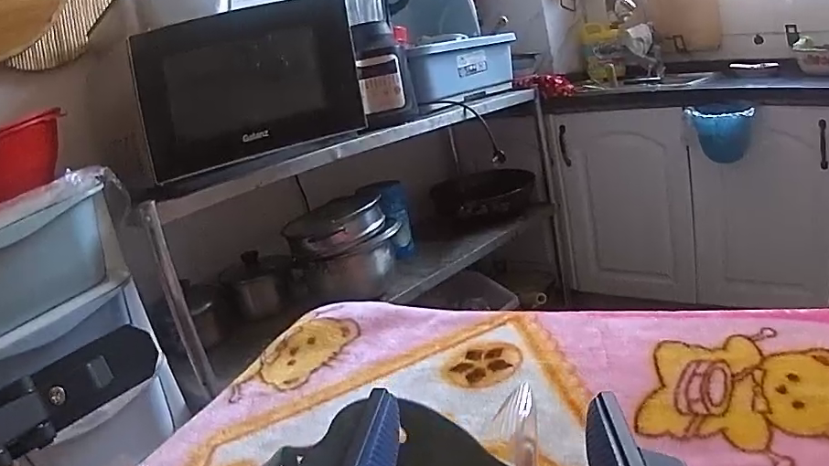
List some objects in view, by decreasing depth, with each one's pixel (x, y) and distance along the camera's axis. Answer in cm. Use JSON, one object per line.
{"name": "blue hanging bin", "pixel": [724, 135], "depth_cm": 128.5}
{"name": "metal cooking pot", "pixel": [259, 287], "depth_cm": 116.3}
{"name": "metal cooking pot", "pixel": [362, 272], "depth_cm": 114.6}
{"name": "metal cooking pot", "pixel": [339, 225], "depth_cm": 108.4}
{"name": "metal cooking pot", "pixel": [203, 302], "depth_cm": 108.2}

